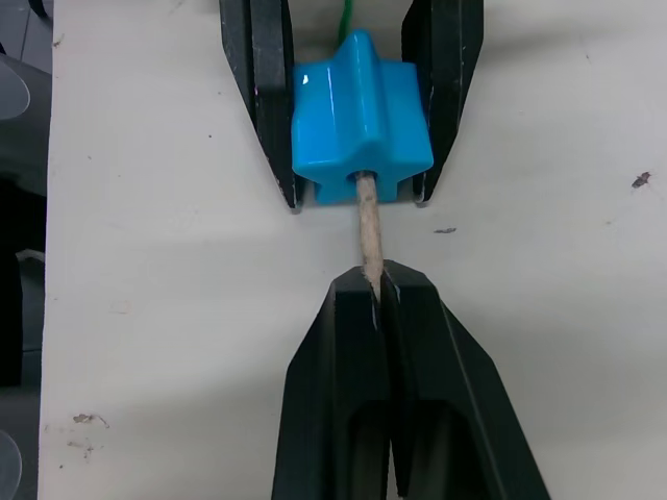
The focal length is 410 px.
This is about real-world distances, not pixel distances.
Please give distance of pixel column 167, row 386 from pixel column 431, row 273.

about 2.7 inches

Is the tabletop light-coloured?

Yes, it's off-white.

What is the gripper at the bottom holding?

It is holding the end of a thin, pale, stick-like cord.

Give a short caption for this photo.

Two robot grippers threading a blue star

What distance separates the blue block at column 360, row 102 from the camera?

about 3.6 inches

